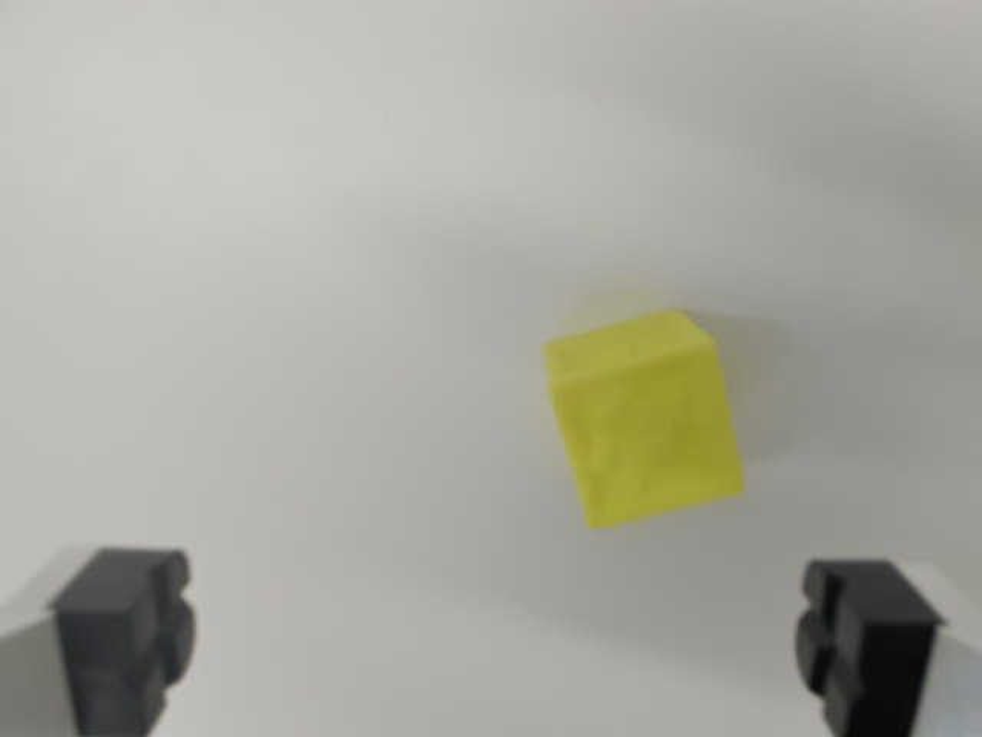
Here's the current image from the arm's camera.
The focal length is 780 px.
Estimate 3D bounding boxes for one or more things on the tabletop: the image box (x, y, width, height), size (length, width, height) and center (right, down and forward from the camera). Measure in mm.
- yellow cube: [545, 312, 198, 215], [59, 54, 49], [52, 15, 277] mm

